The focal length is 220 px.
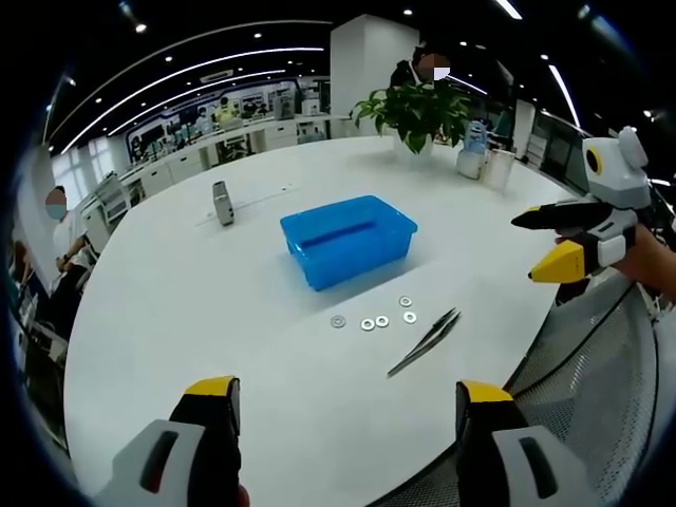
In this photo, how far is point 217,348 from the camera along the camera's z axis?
218 mm

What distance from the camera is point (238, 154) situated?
3543 mm

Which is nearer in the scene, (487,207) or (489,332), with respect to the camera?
(489,332)

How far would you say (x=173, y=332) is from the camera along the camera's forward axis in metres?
0.226

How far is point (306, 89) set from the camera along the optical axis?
3593mm

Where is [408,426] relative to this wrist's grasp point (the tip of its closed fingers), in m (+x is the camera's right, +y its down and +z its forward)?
(0.050, 0.083, 0.048)

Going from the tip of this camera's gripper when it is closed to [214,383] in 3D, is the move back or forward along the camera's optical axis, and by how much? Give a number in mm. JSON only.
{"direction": "back", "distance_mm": 33}

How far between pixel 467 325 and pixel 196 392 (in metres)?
0.271

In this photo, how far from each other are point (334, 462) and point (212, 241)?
0.407 meters

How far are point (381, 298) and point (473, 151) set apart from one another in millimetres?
634

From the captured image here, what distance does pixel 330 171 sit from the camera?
609 mm

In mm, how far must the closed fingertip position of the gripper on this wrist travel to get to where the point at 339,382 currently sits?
98

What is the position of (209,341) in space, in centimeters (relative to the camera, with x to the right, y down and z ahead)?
(-17.1, 8.5, 22.3)

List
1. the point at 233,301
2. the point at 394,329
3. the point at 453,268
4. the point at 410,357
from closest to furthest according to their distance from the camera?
the point at 410,357
the point at 394,329
the point at 233,301
the point at 453,268

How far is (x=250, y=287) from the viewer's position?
0.942 ft

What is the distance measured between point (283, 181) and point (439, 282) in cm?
49.3

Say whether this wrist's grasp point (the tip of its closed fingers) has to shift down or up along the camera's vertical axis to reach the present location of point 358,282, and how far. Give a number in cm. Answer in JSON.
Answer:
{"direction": "up", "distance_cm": 4.5}

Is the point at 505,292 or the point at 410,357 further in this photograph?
the point at 505,292

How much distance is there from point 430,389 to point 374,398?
57 millimetres

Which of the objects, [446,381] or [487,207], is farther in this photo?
[487,207]

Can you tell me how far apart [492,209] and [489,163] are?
0.716 ft

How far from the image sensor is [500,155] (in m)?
0.504

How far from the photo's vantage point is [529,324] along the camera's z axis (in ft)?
0.759

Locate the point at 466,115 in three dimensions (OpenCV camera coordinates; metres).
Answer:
(0.372, -0.501, 0.510)

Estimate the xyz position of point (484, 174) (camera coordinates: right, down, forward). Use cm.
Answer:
(44.2, -32.0, 58.6)

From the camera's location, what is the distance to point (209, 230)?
398mm

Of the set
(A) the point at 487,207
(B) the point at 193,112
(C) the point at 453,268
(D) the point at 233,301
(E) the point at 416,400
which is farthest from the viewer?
(B) the point at 193,112
